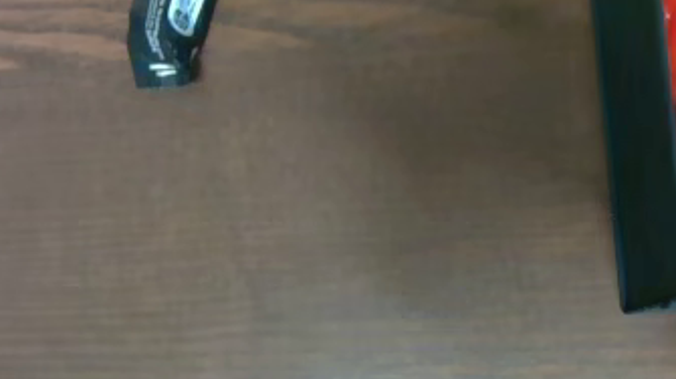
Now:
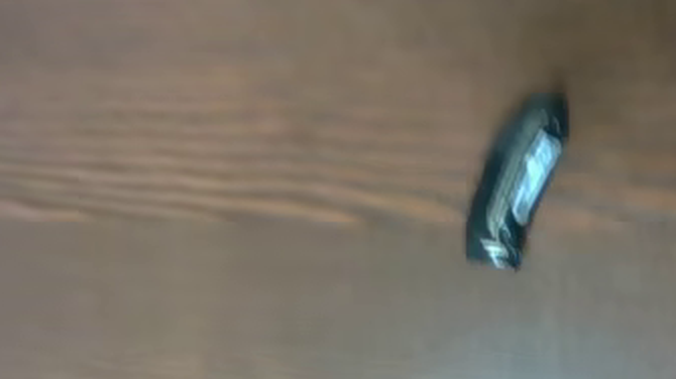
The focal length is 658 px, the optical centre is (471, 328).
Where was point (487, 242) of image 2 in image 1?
[152, 63]
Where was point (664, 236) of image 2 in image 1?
[339, 47]
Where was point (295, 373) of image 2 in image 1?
out of view
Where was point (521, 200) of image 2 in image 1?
[178, 9]
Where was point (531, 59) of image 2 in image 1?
out of view
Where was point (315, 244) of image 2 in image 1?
out of view
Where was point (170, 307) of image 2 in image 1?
out of view
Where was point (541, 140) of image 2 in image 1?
out of view
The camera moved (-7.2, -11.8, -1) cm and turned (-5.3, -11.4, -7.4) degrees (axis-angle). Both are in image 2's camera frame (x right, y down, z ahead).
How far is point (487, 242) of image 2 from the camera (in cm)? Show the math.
Match in image 1: (152, 63)
Lens distortion: small
With the camera's turn undone = (152, 63) rotated by (5.3, 11.4, 7.4) degrees = (330, -20)
Shift in y = -20 − 242 = -262 px
Pixels from centre = -20 − 328 = -348 px
Depth = (focal length × move down − pixels from centre × move ahead) ÷ shift = (658 × (-11.8) − (-348) × (-1)) ÷ (-262) = (-7764.4 − 348) ÷ (-262) = -8112.4 ÷ (-262) = 31.0 cm
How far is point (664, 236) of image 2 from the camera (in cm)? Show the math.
Match in image 1: (339, 47)
Lens distortion: small
With the camera's turn undone = (339, 47) rotated by (5.3, 11.4, 7.4) degrees = (511, -30)
Shift in y = -30 − 236 = -266 px
Pixels from centre = -30 − 328 = -358 px
Depth = (focal length × move down − pixels from centre × move ahead) ÷ shift = (658 × (-11.8) − (-358) × (-1)) ÷ (-266) = (-7764.4 − 358) ÷ (-266) = -8122.4 ÷ (-266) = 30.5 cm
